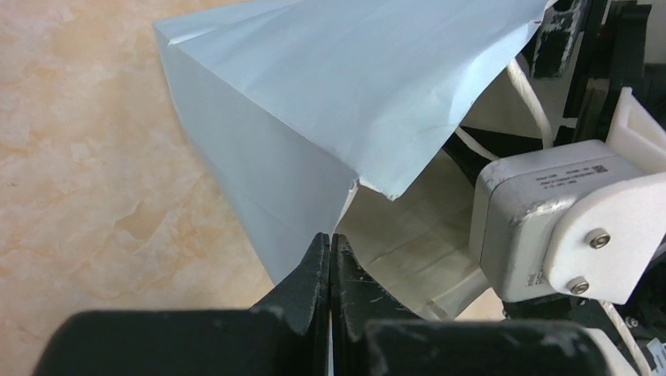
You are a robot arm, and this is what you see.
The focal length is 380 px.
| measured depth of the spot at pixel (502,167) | 4.4 inches |
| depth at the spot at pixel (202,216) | 13.6 inches |
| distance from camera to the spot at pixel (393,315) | 3.1 inches |
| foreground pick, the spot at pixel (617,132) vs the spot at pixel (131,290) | The spot at pixel (617,132) |
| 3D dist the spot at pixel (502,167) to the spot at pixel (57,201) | 13.5 inches |
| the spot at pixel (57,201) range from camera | 12.3 inches |
